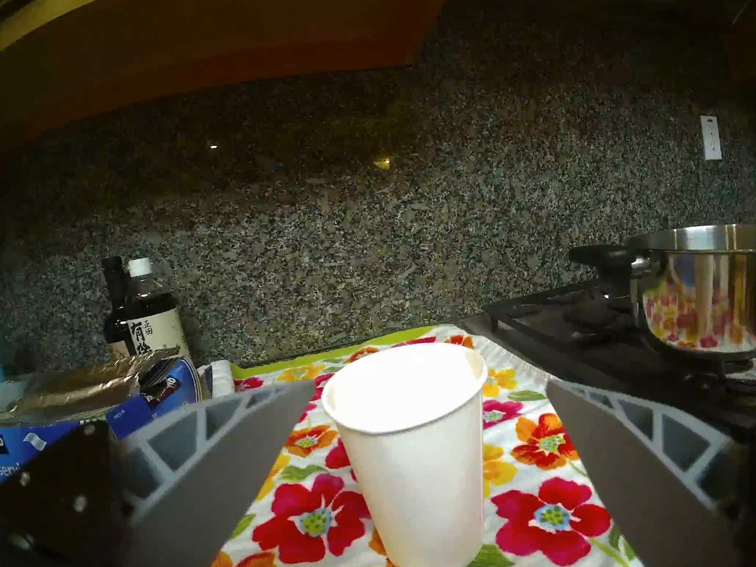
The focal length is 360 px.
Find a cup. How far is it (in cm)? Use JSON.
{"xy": [405, 407], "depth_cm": 20.9}
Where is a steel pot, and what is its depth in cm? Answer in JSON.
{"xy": [729, 291], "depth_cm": 22.9}
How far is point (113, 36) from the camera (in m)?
0.305
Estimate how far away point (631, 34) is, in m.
0.689
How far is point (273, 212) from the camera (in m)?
0.559
